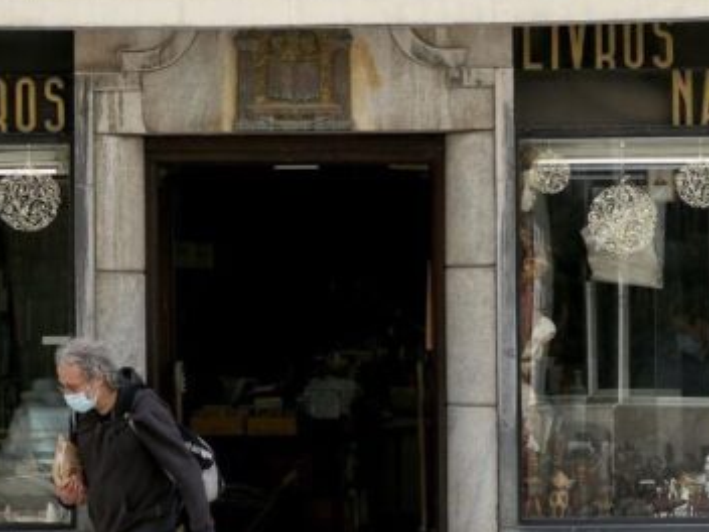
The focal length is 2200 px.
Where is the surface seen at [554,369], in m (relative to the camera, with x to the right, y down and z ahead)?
(0.94, 0.49, 10.37)

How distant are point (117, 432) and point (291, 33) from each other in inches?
85.7

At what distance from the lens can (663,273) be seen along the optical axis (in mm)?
10470

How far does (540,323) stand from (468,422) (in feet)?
2.04

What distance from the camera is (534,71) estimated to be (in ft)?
33.7

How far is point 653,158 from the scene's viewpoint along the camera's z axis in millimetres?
10384

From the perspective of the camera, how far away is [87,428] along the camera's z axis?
909 cm

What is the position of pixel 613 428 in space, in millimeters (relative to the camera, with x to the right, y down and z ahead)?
(1222, 766, 10435)

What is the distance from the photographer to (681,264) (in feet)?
34.4

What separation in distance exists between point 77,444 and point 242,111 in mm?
1818

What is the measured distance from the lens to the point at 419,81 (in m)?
10.1

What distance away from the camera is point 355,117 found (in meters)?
10.1

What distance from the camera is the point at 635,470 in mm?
10422

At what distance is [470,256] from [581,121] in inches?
33.1

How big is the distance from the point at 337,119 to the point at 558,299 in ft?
4.47

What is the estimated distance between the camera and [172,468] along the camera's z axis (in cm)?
887

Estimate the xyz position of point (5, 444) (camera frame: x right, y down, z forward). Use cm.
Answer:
(-166, 85, 1038)

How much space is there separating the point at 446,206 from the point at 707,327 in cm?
140
